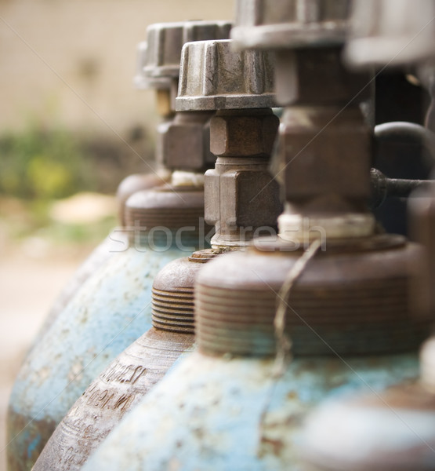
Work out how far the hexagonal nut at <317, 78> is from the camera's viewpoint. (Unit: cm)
49.0 cm

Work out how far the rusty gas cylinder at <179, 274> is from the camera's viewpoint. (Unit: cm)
63.2 cm

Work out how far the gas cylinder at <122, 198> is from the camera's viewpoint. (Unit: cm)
89.7 cm

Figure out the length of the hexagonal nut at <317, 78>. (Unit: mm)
32 mm

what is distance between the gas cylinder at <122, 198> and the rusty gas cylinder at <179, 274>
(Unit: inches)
10.7 in

